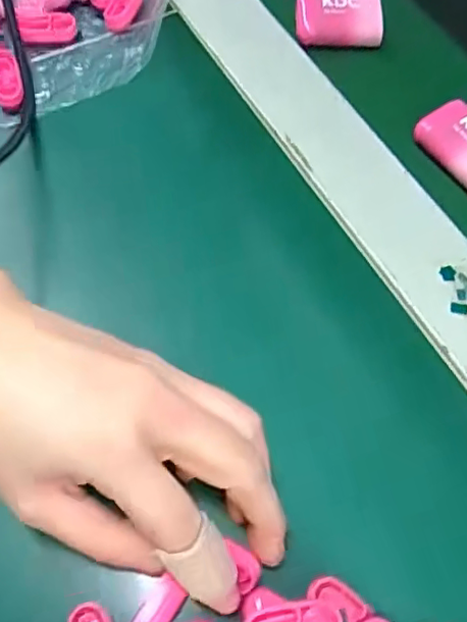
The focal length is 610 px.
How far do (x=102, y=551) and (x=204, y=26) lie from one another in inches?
11.87

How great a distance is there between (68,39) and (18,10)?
0.098 ft

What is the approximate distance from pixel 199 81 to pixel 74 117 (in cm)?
7.4

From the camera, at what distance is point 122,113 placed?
13.85 inches

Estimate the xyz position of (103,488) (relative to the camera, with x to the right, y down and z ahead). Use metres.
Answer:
(-0.042, 0.058, 0.196)

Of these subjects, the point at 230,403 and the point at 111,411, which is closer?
the point at 111,411

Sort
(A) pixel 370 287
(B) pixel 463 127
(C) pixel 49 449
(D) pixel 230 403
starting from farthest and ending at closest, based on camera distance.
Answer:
(A) pixel 370 287, (B) pixel 463 127, (D) pixel 230 403, (C) pixel 49 449

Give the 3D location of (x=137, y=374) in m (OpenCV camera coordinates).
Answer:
(-0.033, 0.022, 0.209)

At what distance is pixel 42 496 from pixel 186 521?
0.051 meters

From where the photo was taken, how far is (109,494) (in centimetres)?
19.6

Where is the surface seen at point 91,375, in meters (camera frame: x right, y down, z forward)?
(-0.049, 0.022, 0.207)

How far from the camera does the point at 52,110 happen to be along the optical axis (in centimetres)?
34.0

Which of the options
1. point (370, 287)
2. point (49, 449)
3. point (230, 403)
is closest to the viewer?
point (49, 449)

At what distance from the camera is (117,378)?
208mm

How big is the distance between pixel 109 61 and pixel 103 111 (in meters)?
0.035

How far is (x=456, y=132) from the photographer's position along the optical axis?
332mm

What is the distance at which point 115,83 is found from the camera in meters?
0.347

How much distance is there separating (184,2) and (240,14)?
34mm

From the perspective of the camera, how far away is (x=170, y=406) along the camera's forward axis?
0.207 metres

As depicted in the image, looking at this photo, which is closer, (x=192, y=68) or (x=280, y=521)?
(x=280, y=521)

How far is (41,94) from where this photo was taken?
1.124 feet

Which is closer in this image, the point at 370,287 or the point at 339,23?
the point at 339,23

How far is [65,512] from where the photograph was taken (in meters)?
0.211
